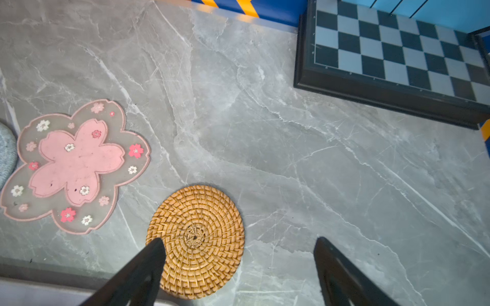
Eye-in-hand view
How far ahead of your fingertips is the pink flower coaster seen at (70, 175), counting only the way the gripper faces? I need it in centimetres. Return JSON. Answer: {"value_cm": 10.7}
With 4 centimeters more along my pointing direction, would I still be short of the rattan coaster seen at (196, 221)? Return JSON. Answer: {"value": true}
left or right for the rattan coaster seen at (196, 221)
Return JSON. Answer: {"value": "left"}
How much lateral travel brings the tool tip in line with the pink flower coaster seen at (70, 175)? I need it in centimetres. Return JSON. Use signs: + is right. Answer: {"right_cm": -19.6}
